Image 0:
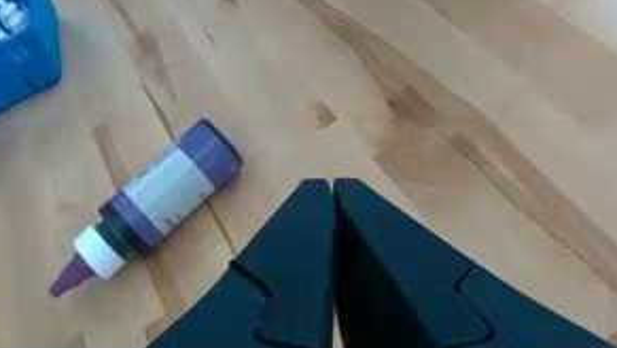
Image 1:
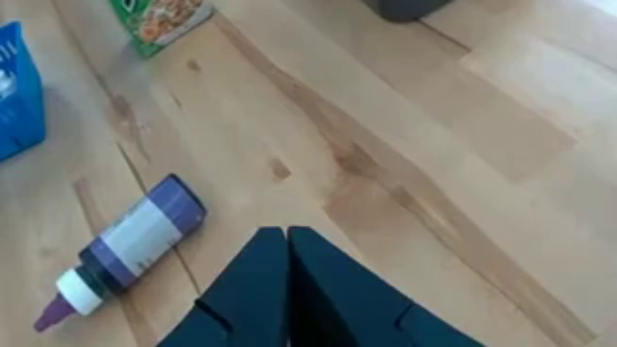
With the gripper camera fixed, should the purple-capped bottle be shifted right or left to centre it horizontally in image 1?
Right
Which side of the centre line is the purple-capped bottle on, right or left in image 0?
Left
